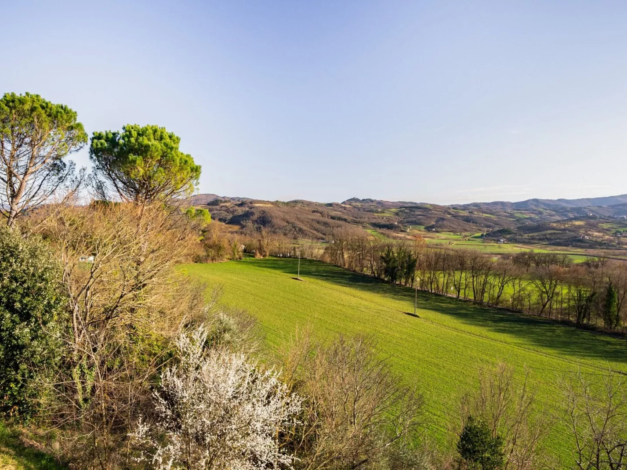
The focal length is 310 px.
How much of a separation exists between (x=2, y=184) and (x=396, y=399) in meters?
17.2

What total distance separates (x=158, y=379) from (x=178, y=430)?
7068 millimetres

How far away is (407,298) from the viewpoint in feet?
158

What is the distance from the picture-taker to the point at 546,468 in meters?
12.5

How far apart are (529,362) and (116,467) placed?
31250 mm

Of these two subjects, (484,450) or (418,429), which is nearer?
(484,450)

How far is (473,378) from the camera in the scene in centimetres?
2253

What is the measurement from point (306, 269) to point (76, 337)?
171 feet

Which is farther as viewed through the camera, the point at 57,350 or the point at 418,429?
the point at 418,429

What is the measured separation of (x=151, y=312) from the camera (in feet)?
42.6

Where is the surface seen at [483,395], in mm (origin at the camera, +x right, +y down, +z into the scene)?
(6343, 6012, 11507)

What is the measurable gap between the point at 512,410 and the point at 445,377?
526 cm

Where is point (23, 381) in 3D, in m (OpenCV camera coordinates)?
(-8.48, 4.32, 8.82)

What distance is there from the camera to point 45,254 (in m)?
9.65

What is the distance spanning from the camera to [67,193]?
1350cm

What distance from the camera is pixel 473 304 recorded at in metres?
44.8

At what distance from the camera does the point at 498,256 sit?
58.0 meters

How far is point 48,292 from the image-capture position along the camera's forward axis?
9309 millimetres

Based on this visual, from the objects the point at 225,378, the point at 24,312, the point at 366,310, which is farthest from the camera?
the point at 366,310

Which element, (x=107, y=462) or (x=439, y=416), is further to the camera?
(x=439, y=416)

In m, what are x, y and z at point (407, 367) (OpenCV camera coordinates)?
(7.06, 10.07, 23.19)

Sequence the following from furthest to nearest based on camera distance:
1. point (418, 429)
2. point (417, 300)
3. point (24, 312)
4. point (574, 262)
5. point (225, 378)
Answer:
point (574, 262) > point (417, 300) > point (418, 429) > point (24, 312) > point (225, 378)

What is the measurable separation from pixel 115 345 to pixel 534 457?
50.3 feet
